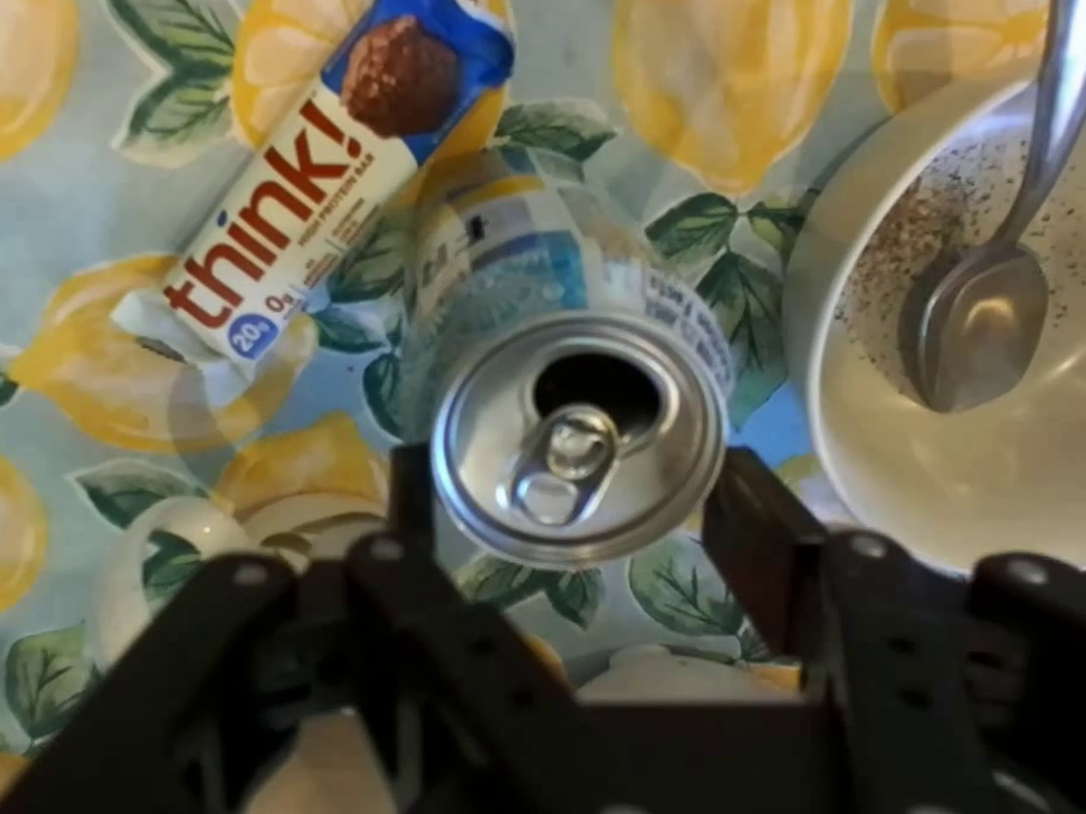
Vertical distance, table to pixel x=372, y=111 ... 1.9cm
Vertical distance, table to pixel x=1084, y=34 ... 6.8cm
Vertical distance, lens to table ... 25.7cm
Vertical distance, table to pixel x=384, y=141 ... 1.9cm
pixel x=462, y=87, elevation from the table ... 1.7cm
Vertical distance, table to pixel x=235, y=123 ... 0.0cm
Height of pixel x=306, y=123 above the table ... 1.8cm
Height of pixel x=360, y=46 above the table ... 1.8cm
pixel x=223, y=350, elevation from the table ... 1.6cm
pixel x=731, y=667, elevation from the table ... 0.0cm
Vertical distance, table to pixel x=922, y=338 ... 1.5cm
